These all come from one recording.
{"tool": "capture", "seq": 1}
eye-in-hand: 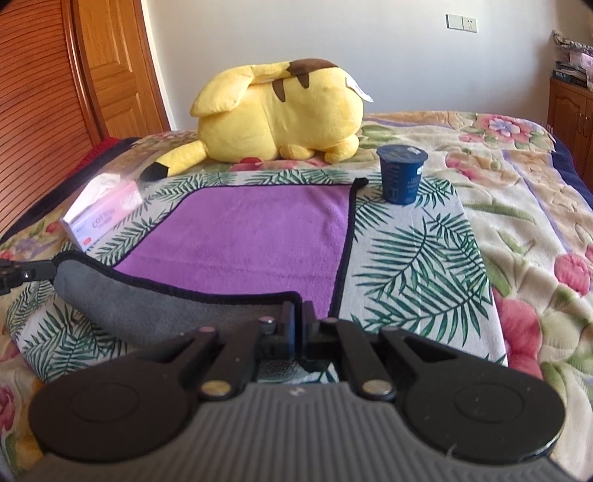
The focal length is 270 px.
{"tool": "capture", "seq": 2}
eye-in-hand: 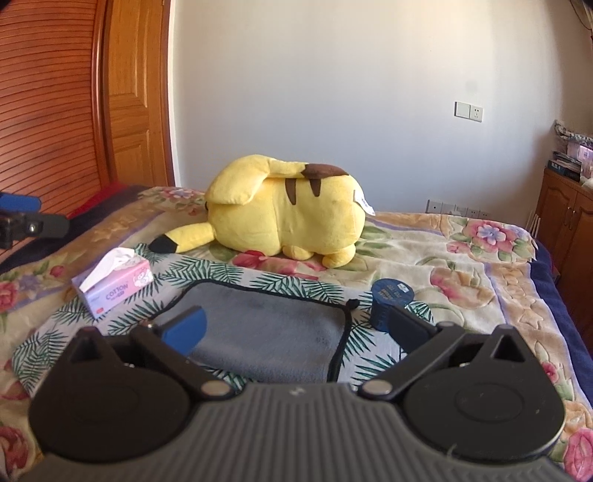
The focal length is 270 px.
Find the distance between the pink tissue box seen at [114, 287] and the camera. 398 millimeters
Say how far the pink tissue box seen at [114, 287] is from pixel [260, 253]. 322 millimeters
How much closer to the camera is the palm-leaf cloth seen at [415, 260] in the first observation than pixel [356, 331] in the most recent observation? 142 millimeters
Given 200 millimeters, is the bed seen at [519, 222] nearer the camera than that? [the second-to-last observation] no
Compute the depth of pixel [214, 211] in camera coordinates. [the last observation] 603 millimeters
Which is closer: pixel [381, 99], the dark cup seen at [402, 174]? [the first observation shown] the dark cup seen at [402, 174]
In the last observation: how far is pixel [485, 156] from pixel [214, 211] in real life 1404 millimeters
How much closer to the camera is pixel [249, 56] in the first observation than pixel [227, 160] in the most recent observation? 398 millimeters
